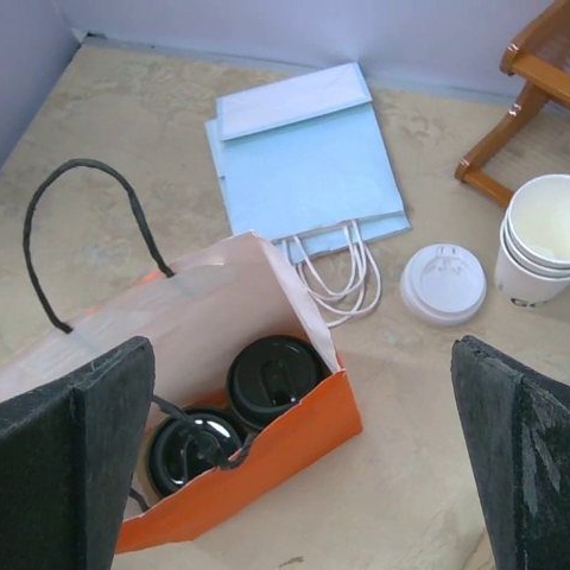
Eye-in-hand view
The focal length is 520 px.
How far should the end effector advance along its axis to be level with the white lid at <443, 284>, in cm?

around 26.9 centimeters

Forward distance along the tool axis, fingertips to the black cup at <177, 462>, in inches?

around 3.0 inches

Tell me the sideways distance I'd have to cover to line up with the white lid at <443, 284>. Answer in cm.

right: 14.6 centimeters

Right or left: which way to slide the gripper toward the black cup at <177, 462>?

left

